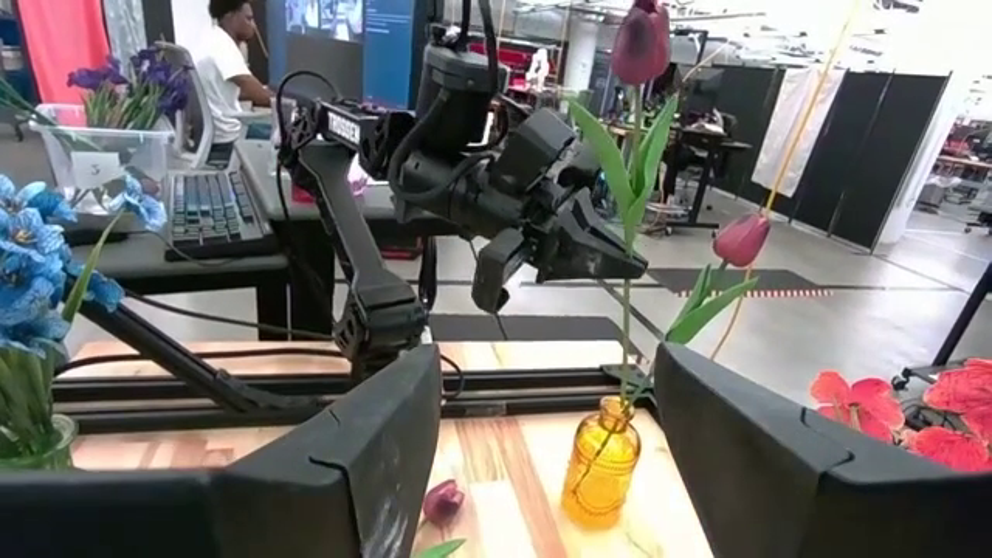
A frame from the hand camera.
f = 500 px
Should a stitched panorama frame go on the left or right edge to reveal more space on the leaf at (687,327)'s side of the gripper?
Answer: right
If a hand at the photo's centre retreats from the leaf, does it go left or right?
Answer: left
